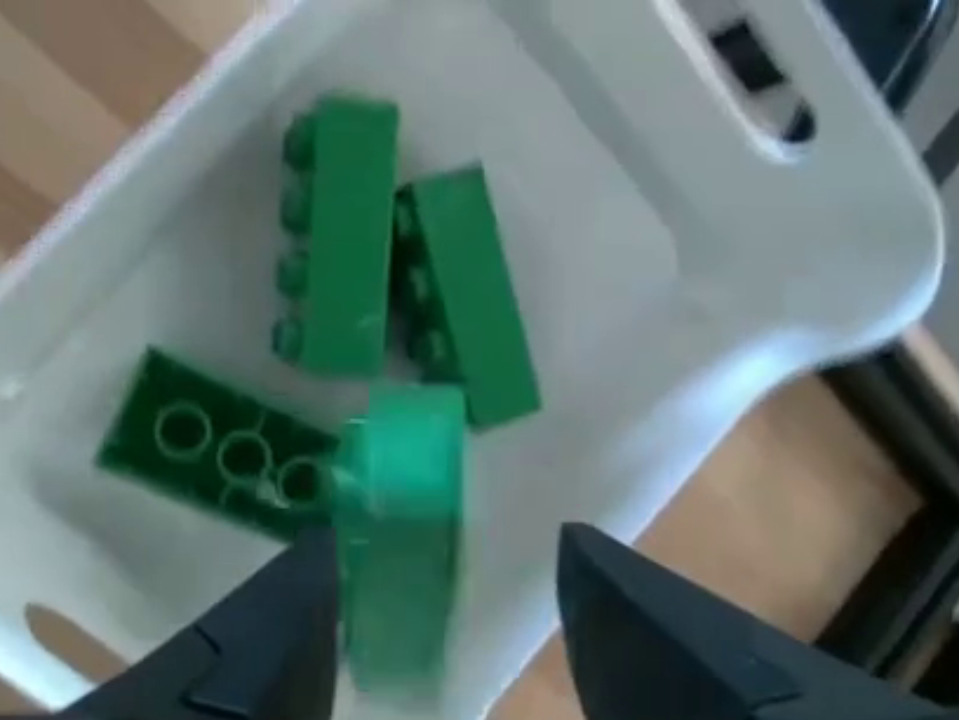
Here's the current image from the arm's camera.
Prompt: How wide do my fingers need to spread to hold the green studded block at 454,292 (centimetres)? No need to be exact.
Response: 3 cm

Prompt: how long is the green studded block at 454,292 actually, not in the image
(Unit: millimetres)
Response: 63 mm

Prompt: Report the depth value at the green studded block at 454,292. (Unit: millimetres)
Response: 190 mm

